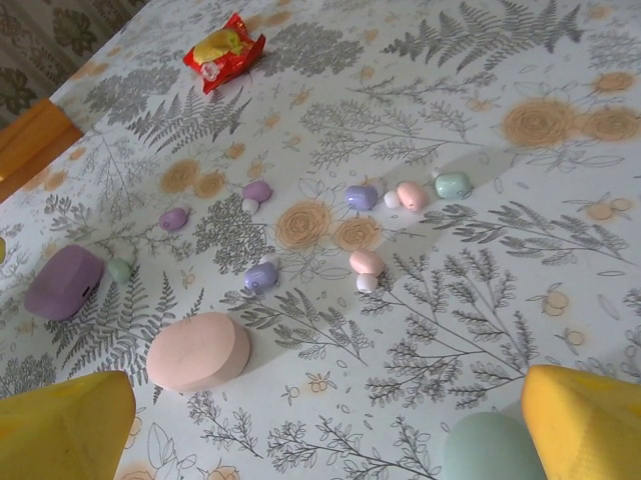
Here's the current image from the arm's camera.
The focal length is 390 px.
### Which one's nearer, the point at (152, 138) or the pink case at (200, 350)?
The pink case at (200, 350).

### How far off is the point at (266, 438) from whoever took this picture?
208 mm.

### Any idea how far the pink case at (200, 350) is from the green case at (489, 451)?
151 mm.

